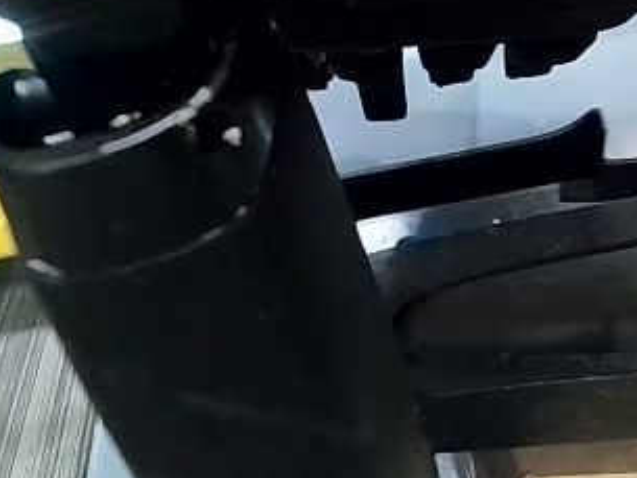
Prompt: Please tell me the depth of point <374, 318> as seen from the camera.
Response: Measured from the camera, point <374, 318> is 7.9 centimetres away.

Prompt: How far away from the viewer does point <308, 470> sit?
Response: In camera coordinates, point <308, 470> has a depth of 7.8 centimetres.

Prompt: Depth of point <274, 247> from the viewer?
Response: Seen from the camera, point <274, 247> lies at a depth of 6.7 centimetres.

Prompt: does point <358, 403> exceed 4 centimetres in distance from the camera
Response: Yes

